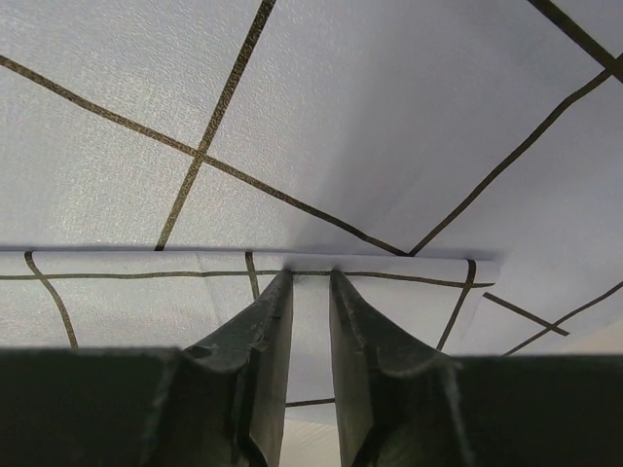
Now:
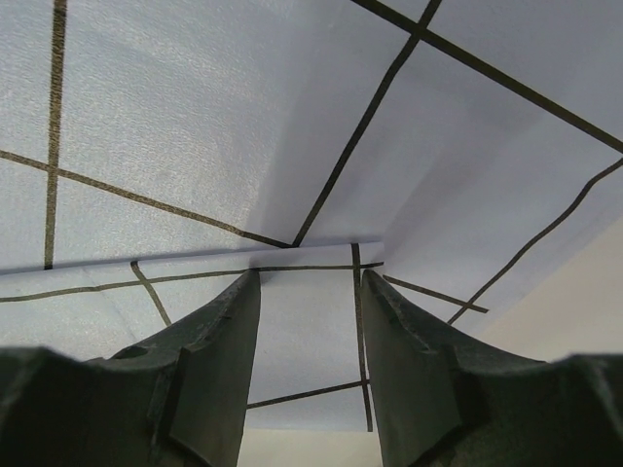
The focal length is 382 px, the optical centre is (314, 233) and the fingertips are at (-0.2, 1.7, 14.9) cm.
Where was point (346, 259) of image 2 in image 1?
[459, 276]
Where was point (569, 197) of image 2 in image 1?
out of view
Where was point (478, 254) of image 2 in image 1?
[581, 280]
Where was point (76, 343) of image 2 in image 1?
[162, 325]
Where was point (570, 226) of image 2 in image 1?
out of view
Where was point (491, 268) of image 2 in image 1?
[585, 295]
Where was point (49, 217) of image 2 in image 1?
[178, 201]
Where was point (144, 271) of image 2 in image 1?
[256, 263]
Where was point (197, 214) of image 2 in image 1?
[326, 214]
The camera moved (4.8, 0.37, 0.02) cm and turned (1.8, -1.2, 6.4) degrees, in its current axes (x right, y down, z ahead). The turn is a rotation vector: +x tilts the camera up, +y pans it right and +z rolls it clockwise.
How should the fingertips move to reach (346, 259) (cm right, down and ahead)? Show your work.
Same point in image 1: (459, 276)
Lens distortion: small
Without the rotation = (459, 276) rotated by (-1.8, 1.2, -6.4) degrees = (473, 271)
Disparity in x = 473 - 346 = 127 px
Pixels from centre = 473 - 314 = 159 px
Depth = (focal length · move right - pixels from centre · move ahead) / disparity = (382 · 4.8 - 159 · 0.02) / 127 = (1833.6 - 3.18) / 127 = 1830.42 / 127 = 14.4 cm
Right of the camera = (x - centre x) · depth / focal length = (346 - 314) · 14.4 / 382 = 1.2 cm
Down from the camera = (y - centre y) · depth / focal length = (259 - 233) · 14.4 / 382 = 1.0 cm
From the fingertips = (right, down, depth) - fingertips = (1.2, 1.0, 14.4) - (-0.2, 1.7, 14.9) = (1.4, -0.7, -0.5) cm
Between the fingers? yes
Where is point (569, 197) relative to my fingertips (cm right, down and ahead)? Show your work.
Same point in image 1: out of view, so can't triangulate
Depth ≈ 13.4 cm
Right of the camera ≈ 9.1 cm
Down from the camera ≈ -1.3 cm
From the fingertips = (right, down, depth) - fingertips = (9.1, -1.3, 13.4) - (-0.2, 1.7, 14.9) = (9.3, -3.0, -1.5) cm
Between the fingers? no
